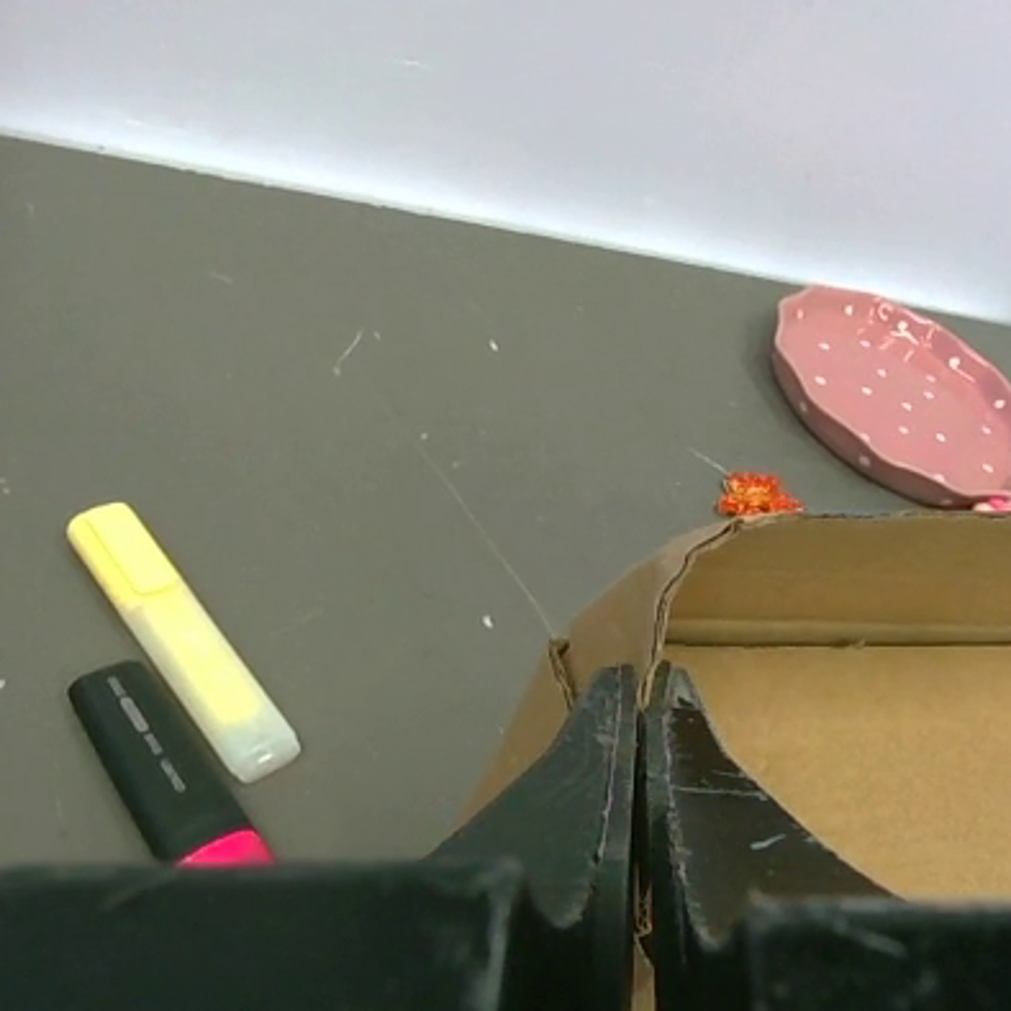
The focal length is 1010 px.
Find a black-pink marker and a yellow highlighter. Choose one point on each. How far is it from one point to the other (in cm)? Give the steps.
Black-pink marker: at (170, 781), depth ≈ 29.9 cm
Yellow highlighter: at (137, 576), depth ≈ 33.9 cm
Gap across the image ≈ 6.8 cm
Depth gap = 33.9 - 29.9 = 4.0 cm
Total distance = sqrt(gap across the image^2 + depth gap^2) = sqrt(6.8^2 + 4.0^2) = 7.9 cm
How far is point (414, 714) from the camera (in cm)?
36.4
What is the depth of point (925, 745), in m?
0.197
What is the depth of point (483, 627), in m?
0.403
